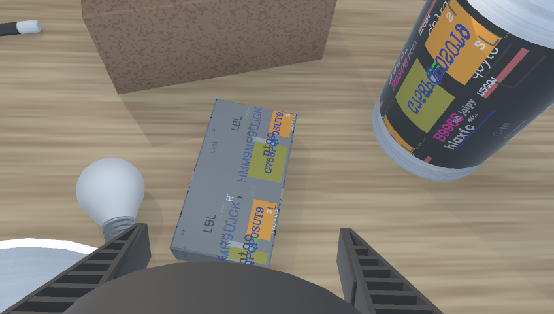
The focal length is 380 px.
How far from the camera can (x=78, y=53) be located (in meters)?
0.236

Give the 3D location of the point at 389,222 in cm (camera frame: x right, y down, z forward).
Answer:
(5.8, 3.4, 19.9)

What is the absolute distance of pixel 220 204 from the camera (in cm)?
17.5

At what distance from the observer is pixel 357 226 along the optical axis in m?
0.196

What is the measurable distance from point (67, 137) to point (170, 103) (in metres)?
0.058

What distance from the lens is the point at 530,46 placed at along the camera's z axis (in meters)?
0.127

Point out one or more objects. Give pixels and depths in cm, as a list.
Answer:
- bulb (111, 194): 16.7 cm
- bottle (466, 84): 15.1 cm
- box (236, 187): 17.9 cm

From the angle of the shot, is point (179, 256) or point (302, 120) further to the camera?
point (302, 120)

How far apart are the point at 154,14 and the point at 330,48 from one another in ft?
0.385

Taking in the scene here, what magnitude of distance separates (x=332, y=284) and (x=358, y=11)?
0.189 metres

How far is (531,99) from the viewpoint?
148mm

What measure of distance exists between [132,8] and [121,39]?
0.019 meters

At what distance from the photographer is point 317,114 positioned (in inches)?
8.96

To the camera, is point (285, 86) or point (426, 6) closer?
point (426, 6)

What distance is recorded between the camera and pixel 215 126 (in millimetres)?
194

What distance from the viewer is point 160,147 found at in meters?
0.209

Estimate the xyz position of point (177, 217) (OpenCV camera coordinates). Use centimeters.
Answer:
(-5.0, 3.0, 19.1)

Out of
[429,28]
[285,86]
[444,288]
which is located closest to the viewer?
[429,28]
